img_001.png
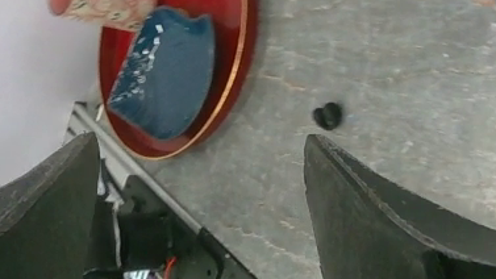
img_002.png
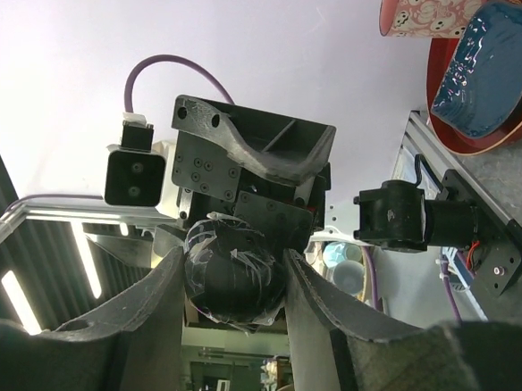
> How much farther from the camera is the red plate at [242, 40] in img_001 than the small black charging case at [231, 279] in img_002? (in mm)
377
